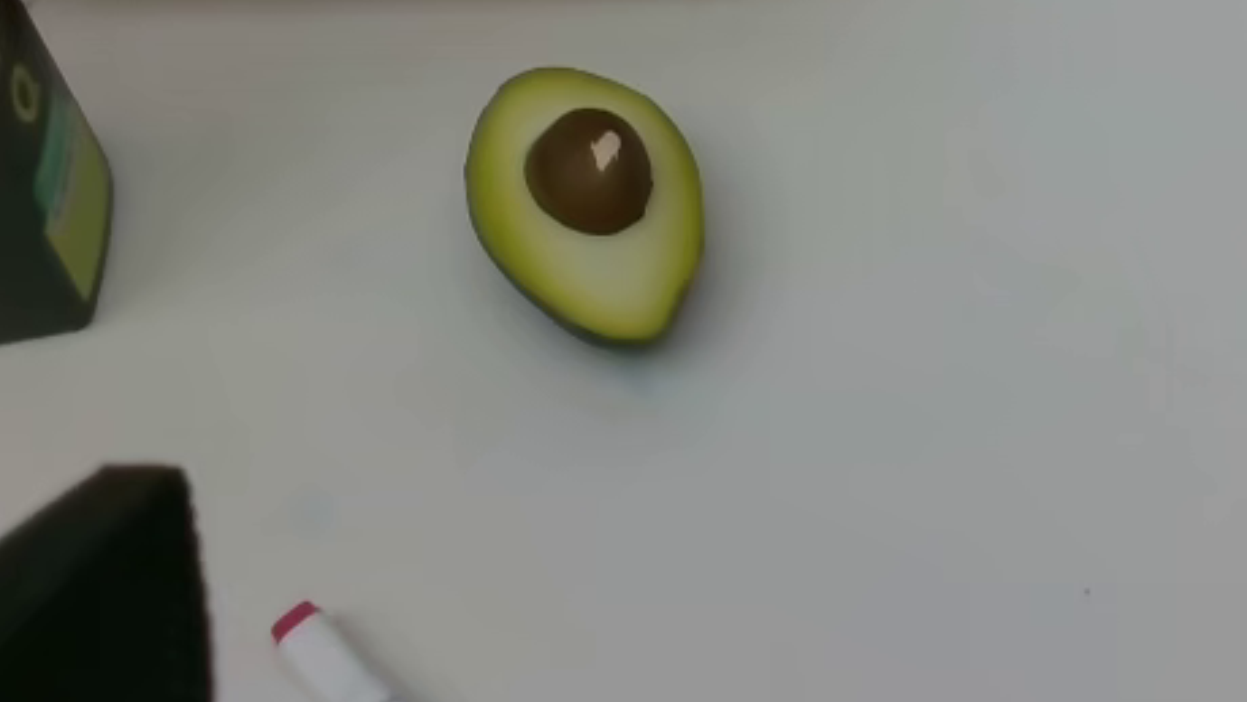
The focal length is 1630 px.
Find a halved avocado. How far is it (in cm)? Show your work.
Location: (589, 201)
Opposite edges: (469, 145), (697, 259)
Apparent span = sqrt((697 - 469)^2 + (259 - 145)^2) = 255 px
Actual span ≈ 7.2 cm
Distance = focal length * actual span / apparent span = 1630 * 7.2 / 255 = 46.0 cm
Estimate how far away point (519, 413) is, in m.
0.45
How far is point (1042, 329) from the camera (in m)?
0.45
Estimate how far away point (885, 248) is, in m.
0.47
